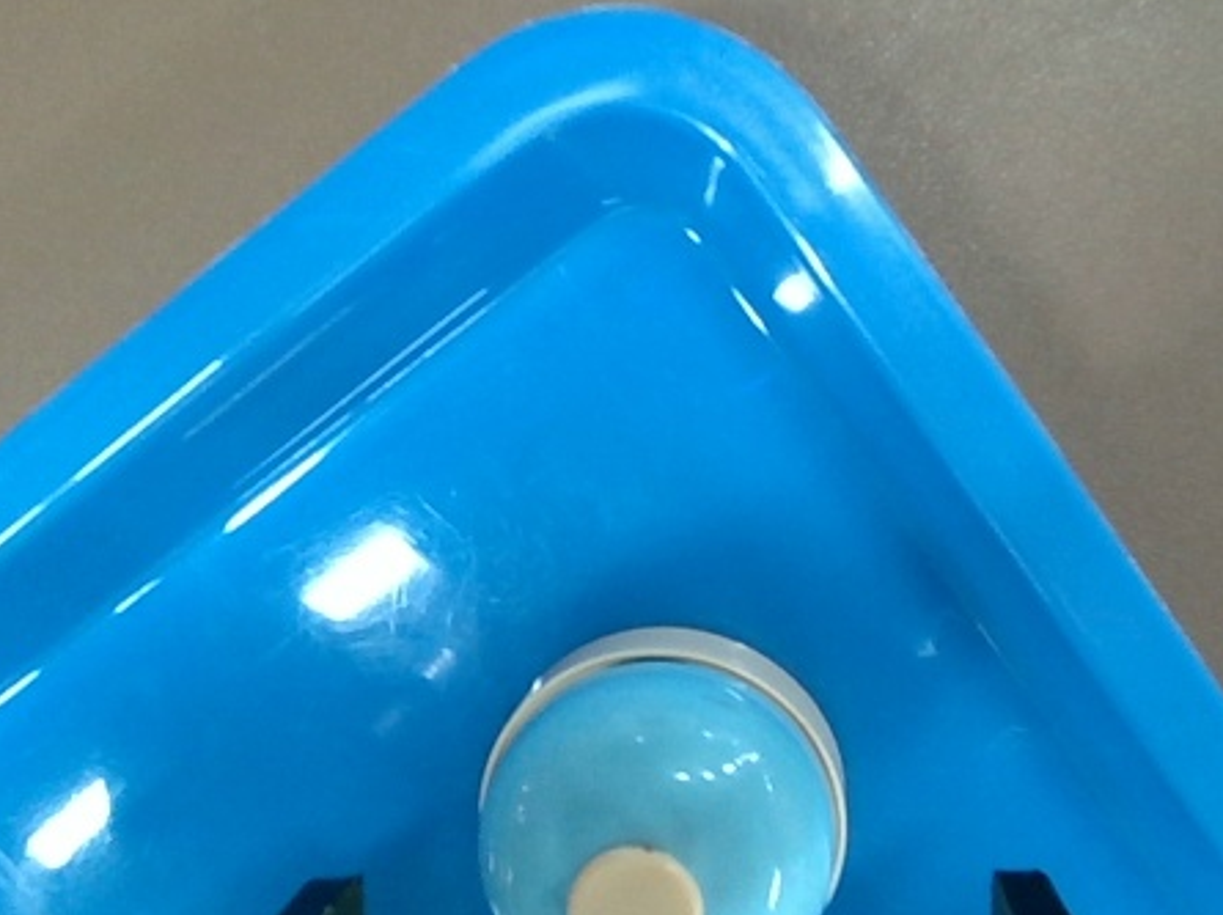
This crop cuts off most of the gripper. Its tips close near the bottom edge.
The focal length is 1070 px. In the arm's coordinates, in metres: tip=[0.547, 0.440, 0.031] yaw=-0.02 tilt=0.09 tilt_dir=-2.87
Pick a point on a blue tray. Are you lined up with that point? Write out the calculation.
Blue tray: at (597, 358)
Going straight down, the gripper lands at: (678, 894)
Error right in the picture ~ -0.017 m
Error up in the picture ~ 0.082 m
Picture right, in the arm's axes = (cos(yaw), sin(yaw)) = (cos(-0.02), sin(-0.02)) = (1.000, -0.020)
Picture up, in the arm's axes = (-sin(yaw), cos(yaw)) = (0.020, 1.000)
Move = error right * picture right + error up * picture up = -0.017 * (1.000, -0.020) + 0.082 * (0.020, 1.000) = (-0.015, 0.082) m
Target = tip + move = (0.547, 0.440) + (-0.015, 0.082) = (0.532, 0.522) m
Distance to move = sqrt((-0.015)**2 + 0.082**2) = 0.083 m
Lined up (within 0.02 m)? 0.083 >= 0.02, so no
